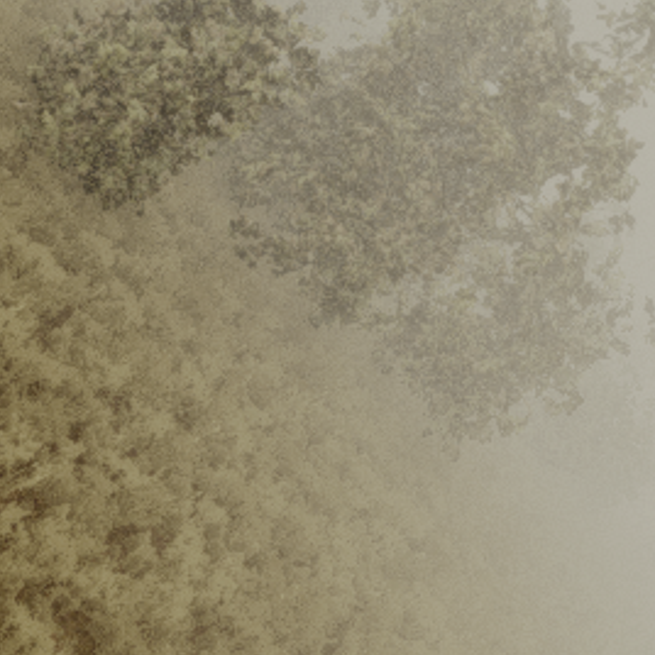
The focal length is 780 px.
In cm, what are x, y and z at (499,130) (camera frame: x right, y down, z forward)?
(233, -263, 1059)

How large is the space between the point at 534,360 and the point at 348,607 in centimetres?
632

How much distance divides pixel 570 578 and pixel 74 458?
1796 cm

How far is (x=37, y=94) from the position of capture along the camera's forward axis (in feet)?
33.7

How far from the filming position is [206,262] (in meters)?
13.0

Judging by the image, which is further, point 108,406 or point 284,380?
point 284,380

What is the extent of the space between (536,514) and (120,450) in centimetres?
1712

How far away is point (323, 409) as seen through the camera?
13.2 meters

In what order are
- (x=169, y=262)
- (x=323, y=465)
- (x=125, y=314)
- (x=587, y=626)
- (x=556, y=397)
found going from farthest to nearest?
(x=556, y=397) → (x=587, y=626) → (x=323, y=465) → (x=169, y=262) → (x=125, y=314)

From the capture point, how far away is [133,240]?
10902 mm

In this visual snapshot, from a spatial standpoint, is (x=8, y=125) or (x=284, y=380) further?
(x=284, y=380)

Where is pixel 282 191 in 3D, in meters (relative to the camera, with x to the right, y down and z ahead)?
(-0.88, -2.65, 15.58)

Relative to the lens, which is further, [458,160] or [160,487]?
[458,160]

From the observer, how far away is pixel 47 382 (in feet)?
24.8

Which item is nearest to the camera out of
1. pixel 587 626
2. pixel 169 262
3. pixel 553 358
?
pixel 169 262

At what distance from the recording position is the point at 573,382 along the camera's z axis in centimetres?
1637

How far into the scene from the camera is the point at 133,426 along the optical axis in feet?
27.0

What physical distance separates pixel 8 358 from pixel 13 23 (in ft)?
20.0

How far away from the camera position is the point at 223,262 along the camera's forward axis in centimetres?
1364

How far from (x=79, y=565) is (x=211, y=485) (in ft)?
9.19

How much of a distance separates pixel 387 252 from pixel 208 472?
428 cm

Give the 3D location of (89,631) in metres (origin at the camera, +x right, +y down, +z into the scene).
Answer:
(-2.06, 2.65, 6.73)
